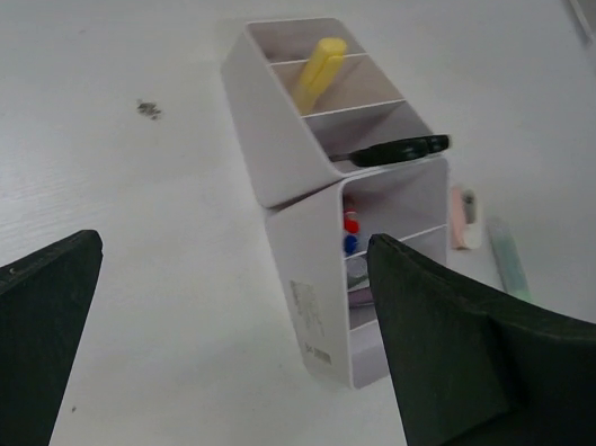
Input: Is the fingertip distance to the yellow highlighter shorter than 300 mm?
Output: Yes
